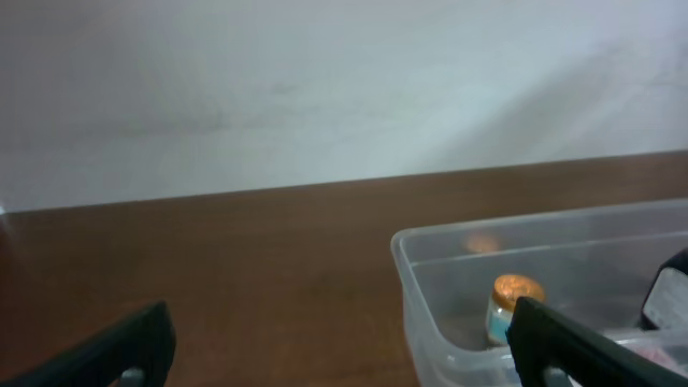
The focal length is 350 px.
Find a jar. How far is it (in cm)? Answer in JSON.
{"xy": [514, 285], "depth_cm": 29.1}
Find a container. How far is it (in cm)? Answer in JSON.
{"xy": [591, 252], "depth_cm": 31.9}
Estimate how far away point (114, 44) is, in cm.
51.5
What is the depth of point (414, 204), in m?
0.542
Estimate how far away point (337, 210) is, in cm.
54.3
